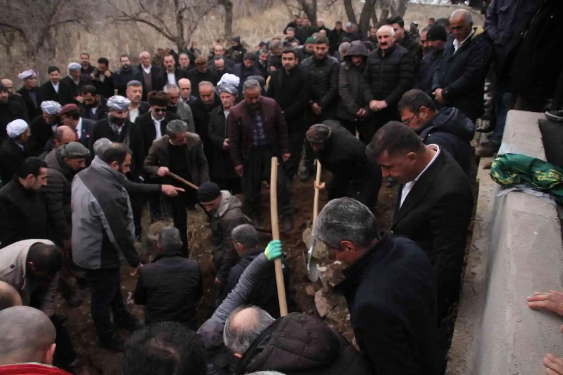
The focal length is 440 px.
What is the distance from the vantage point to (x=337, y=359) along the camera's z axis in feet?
6.11

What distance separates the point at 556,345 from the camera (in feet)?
6.26

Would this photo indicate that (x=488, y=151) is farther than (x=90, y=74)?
No

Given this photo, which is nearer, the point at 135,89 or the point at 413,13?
the point at 135,89

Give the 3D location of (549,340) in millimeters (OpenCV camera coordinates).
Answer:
(1183, 676, 1933)

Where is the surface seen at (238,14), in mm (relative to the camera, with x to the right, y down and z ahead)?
(-2487, -9879, 25031)

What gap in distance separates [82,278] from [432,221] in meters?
4.52

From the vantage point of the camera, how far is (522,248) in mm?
2479

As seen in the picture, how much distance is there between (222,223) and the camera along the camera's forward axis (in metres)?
4.79

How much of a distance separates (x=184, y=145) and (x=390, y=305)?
4.16 m

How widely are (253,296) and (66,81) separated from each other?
6.96 m

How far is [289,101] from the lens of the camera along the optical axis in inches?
259

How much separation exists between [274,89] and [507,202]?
4302mm

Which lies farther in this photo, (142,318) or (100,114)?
(100,114)

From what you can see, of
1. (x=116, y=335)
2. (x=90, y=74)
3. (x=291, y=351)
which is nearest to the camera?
(x=291, y=351)

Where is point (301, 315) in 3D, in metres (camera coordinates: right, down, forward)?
(0.09, 0.59, 2.03)

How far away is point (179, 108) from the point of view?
6.55m

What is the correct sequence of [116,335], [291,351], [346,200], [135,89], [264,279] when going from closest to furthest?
[291,351]
[346,200]
[264,279]
[116,335]
[135,89]

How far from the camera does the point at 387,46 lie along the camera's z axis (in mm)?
5812

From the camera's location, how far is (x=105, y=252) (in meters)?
4.16

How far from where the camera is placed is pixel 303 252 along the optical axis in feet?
18.0

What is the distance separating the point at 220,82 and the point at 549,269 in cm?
604

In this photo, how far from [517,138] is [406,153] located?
1.55m
